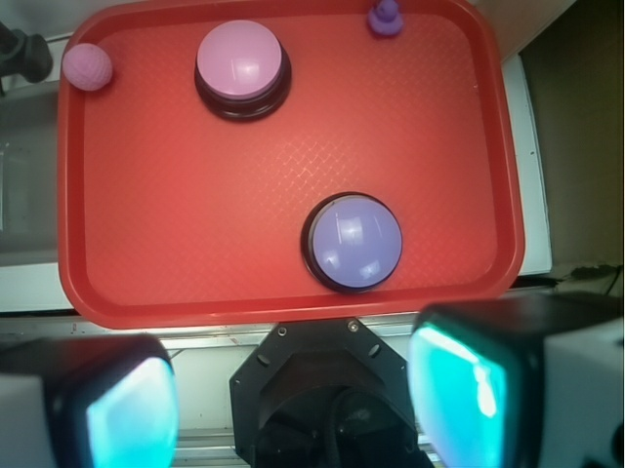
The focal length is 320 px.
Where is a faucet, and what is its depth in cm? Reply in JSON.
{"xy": [24, 54], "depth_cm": 29.0}
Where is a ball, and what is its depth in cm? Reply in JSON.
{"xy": [88, 65], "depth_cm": 28.7}
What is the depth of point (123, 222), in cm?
30.8
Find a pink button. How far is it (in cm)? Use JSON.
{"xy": [239, 54], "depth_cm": 28.0}
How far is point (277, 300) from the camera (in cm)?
30.3
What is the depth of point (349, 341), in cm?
28.8
